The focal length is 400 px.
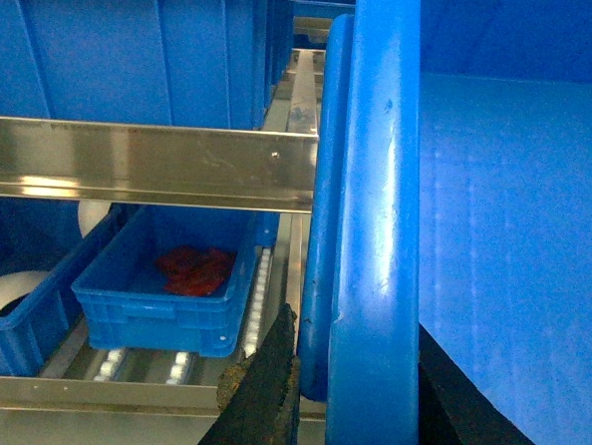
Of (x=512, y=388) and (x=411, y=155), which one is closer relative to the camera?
(x=411, y=155)

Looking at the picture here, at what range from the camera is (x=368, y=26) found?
93mm

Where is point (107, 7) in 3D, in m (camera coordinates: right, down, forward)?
(-0.185, -0.211, 0.406)

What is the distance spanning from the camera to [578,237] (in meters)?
0.248

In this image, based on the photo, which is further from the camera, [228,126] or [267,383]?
[228,126]

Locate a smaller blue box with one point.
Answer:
(172, 300)

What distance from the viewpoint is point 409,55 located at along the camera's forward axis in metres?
0.090

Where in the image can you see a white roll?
(18, 281)

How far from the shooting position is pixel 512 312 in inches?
9.15

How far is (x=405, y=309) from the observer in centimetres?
7.2

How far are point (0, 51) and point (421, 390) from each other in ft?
1.718

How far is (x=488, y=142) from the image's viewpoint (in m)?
0.256

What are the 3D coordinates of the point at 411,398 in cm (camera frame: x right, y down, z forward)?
(2.2, 3.4, 7.7)

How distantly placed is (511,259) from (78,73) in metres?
0.453

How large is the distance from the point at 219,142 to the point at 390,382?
408mm

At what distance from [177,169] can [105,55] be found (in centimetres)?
13.5

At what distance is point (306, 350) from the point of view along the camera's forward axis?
0.084 meters

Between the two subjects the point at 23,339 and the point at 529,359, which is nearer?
the point at 529,359

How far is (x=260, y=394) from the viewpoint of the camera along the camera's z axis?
0.075m
